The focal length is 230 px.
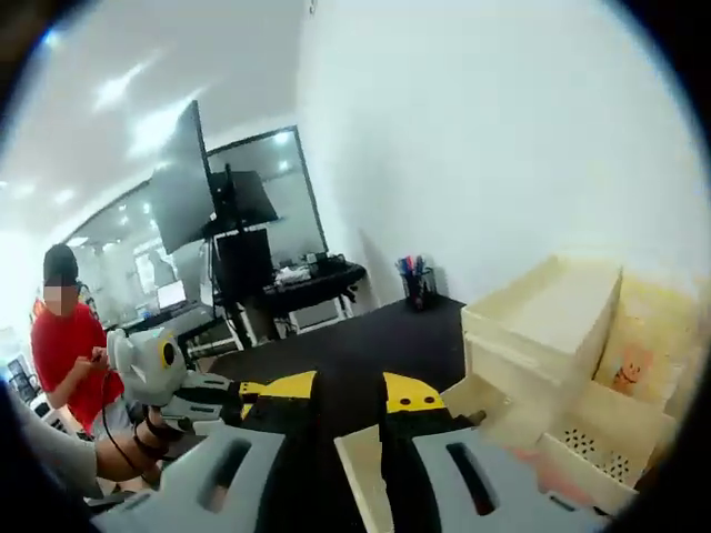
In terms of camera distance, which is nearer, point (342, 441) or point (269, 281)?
point (342, 441)

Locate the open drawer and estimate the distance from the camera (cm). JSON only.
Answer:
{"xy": [361, 461], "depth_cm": 19.4}

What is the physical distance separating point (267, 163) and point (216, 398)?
102.16 inches

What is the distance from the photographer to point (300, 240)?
8.178ft

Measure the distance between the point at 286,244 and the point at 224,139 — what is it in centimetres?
143.5

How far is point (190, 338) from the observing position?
1.680 feet

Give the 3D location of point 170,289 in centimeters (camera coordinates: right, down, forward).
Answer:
(-174.3, 22.3, 176.1)

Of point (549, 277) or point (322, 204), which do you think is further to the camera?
point (322, 204)

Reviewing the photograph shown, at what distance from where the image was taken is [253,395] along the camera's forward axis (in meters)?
0.206

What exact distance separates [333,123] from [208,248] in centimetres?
92.8

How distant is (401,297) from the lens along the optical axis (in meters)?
0.951

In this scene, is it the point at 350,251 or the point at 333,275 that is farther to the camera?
the point at 350,251

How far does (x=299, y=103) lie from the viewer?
1784 millimetres

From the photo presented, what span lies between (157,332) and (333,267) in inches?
49.23

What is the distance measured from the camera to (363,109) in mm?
721

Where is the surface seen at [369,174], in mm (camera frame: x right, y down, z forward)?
(68, -366, 895)

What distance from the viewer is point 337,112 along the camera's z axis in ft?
3.221

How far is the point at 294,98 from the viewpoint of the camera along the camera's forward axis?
1.845m
